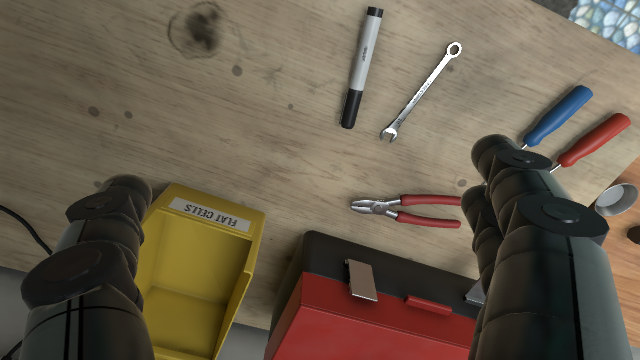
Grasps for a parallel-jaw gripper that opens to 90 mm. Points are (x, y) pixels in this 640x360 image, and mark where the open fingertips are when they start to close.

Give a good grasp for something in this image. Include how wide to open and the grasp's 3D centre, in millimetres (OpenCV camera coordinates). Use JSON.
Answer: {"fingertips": [[343, 68], [375, 75]], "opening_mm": 39, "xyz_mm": [47, -128, 360]}

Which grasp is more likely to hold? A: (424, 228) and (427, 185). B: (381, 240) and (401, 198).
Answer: A

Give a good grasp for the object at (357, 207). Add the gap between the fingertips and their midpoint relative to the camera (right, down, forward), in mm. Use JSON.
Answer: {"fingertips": [[401, 224], [415, 186]], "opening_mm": 69, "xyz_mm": [132, 39, 454]}

